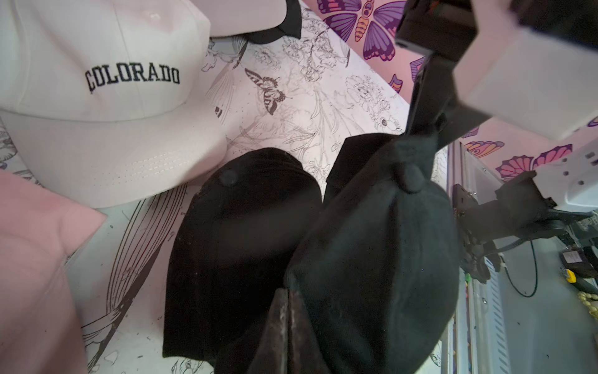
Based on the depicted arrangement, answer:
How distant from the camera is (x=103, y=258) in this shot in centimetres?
17.2

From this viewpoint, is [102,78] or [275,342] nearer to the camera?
[275,342]

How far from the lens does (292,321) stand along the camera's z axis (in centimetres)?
7.3

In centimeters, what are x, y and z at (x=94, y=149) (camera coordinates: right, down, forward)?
(-18.5, -3.0, 20.0)

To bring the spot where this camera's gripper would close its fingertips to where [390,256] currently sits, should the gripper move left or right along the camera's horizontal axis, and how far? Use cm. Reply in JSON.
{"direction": "right", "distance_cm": 4.9}

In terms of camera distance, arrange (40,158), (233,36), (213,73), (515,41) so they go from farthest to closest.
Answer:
(233,36) → (213,73) → (40,158) → (515,41)

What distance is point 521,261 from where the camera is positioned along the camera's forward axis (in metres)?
0.477

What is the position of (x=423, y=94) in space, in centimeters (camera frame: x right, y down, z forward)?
(8.5, -5.2, 13.2)

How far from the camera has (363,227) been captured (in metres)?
0.108

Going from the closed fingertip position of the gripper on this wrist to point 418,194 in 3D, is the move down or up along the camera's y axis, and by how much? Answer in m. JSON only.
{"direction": "up", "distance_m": 0.045}

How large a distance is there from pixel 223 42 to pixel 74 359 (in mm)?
391

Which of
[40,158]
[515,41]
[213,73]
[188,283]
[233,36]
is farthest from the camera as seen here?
[233,36]

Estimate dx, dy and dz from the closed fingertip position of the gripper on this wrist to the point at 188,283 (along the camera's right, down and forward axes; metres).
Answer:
(-0.072, 0.016, 0.054)

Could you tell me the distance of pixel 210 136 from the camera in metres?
0.253

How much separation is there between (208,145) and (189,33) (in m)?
0.110

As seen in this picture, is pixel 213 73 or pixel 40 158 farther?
pixel 213 73

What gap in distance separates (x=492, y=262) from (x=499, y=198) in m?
0.136

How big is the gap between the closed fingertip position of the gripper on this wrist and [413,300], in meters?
0.058

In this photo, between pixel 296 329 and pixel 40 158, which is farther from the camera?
pixel 40 158

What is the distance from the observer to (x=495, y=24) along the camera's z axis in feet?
0.224

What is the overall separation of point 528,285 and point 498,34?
0.635 metres

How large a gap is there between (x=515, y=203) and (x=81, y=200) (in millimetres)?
574

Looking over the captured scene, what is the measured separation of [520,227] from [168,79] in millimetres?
552

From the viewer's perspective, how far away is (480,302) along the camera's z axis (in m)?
0.358

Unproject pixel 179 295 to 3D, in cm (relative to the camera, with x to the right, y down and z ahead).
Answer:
(-7.8, 7.5, 15.0)

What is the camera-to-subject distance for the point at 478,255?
0.399 meters

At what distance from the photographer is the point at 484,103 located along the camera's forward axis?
0.068 m
